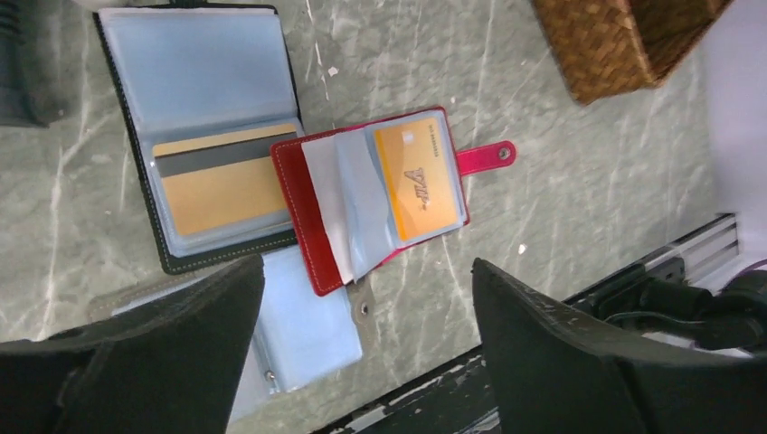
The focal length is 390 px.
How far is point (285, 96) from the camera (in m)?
0.26
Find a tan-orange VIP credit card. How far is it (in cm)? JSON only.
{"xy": [408, 142], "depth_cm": 29.6}
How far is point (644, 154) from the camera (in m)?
0.49
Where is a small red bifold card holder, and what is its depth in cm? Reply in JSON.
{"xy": [368, 175], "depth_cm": 27.5}
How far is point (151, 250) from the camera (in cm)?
23.1
